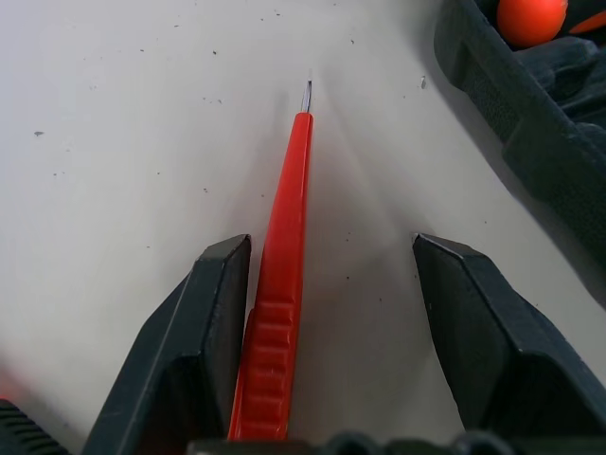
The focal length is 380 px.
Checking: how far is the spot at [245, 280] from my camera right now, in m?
Depth: 0.100 metres.
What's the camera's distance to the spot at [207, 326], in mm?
Looks like 63 millimetres.
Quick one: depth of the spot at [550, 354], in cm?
The depth is 5.9 centimetres.
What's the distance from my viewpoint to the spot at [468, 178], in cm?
It's 10.8 centimetres away.
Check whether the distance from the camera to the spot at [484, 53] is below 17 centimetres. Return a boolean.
True
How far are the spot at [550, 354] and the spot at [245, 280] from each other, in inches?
Looks like 2.7 inches.
